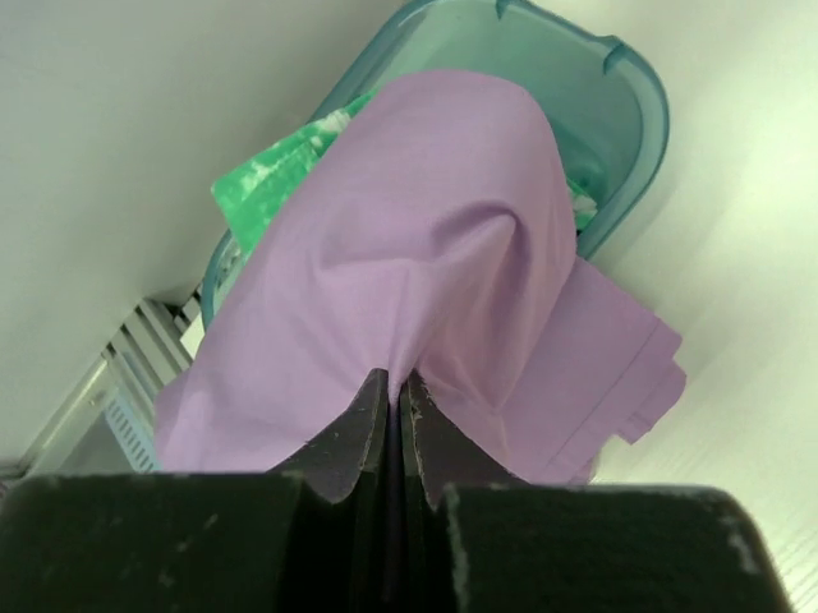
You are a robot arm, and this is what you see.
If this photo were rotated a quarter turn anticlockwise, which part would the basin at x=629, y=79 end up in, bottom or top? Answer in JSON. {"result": "top"}
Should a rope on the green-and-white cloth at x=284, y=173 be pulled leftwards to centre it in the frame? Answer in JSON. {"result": "no"}
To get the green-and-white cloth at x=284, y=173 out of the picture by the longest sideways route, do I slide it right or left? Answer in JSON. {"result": "right"}
